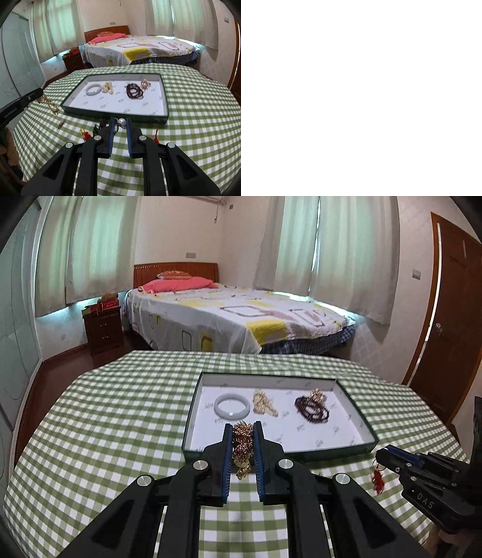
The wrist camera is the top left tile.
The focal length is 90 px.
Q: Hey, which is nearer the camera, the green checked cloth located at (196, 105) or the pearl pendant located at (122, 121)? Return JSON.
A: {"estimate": "pearl pendant"}
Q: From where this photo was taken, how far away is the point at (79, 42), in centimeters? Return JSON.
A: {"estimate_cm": 193.0}
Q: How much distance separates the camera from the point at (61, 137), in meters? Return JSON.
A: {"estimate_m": 0.213}
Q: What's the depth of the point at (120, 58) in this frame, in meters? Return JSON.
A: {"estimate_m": 0.617}
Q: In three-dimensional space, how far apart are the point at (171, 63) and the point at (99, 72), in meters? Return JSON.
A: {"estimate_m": 0.762}
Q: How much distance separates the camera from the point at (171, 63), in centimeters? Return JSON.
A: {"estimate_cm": 82.8}
